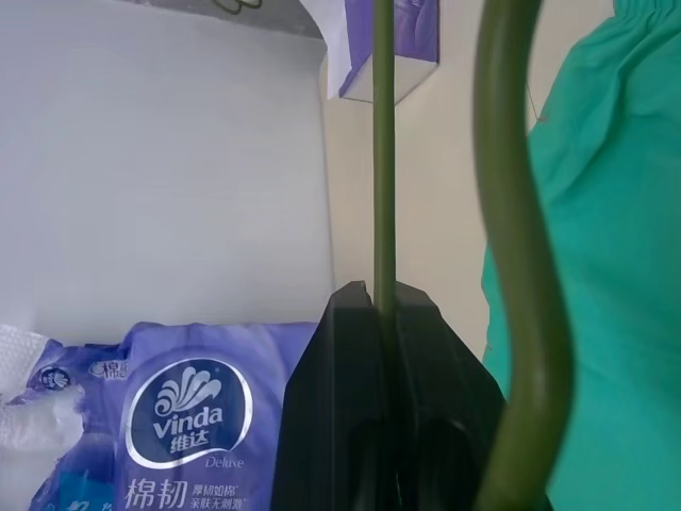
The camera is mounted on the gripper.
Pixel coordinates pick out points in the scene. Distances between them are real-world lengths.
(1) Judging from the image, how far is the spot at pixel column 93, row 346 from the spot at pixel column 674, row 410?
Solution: 20.1 inches.
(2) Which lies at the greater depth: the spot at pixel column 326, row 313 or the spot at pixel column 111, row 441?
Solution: The spot at pixel column 111, row 441.
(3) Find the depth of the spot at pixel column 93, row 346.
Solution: 18.5 inches.
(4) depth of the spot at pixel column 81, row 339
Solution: 19.0 inches.
